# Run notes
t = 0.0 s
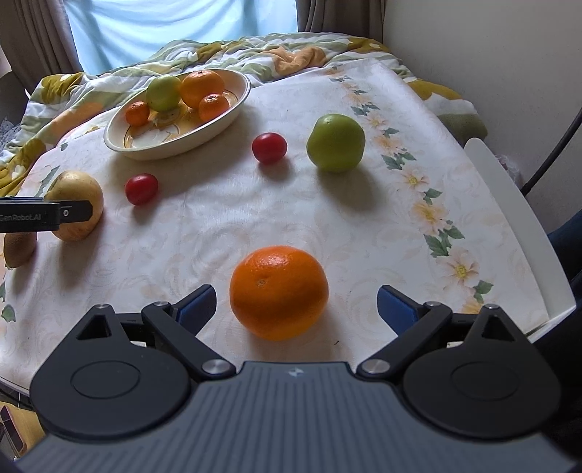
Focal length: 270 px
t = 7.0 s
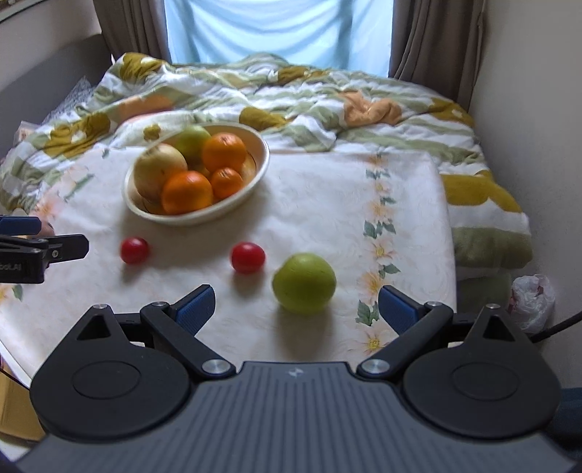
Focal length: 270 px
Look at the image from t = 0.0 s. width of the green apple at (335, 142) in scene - 4.7 cm
